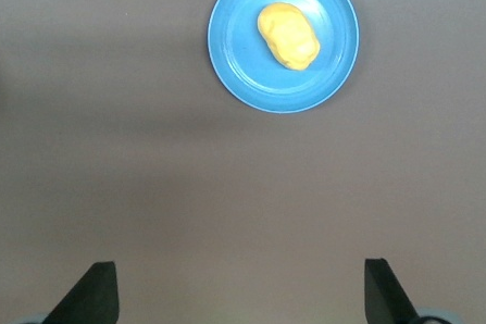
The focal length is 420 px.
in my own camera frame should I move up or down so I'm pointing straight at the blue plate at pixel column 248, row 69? up
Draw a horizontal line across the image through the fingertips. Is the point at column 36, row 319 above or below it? below
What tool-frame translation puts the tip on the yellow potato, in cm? right: 3.6 centimeters, then up: 11.9 centimeters, then forward: 36.8 centimeters
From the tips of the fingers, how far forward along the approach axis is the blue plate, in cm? 42.2 centimeters
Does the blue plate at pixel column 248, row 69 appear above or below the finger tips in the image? above
